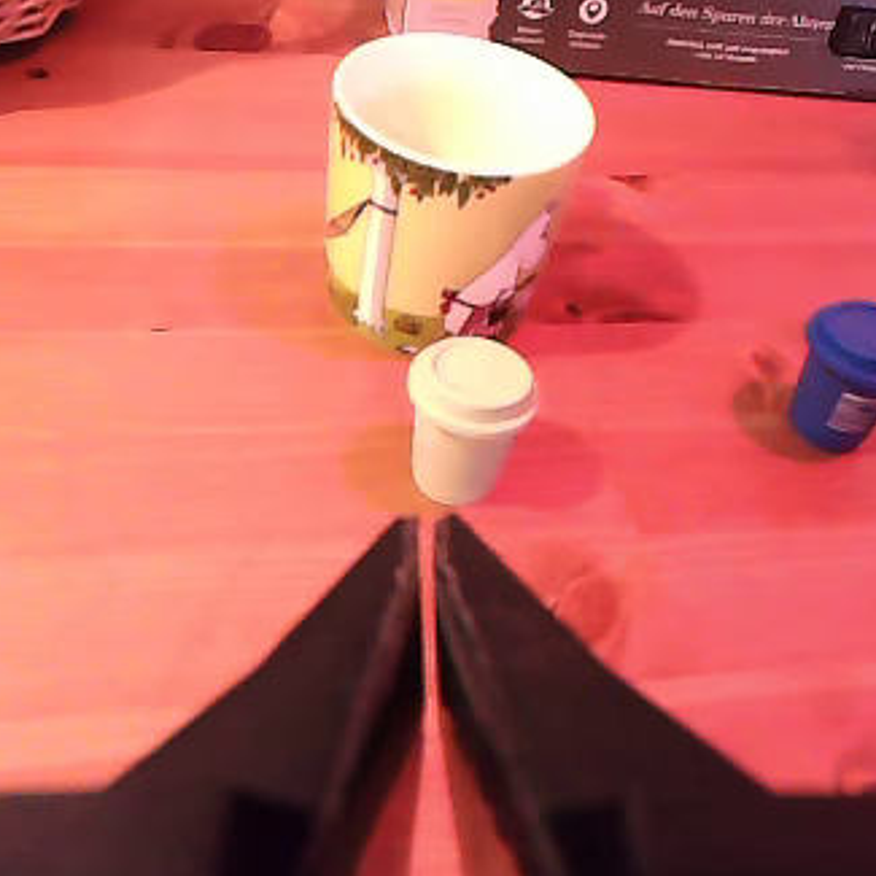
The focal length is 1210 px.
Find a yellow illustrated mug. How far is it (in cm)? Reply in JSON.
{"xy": [459, 133], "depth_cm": 42.3}
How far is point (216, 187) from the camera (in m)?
0.440
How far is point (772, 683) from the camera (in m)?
0.319
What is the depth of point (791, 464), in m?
0.380
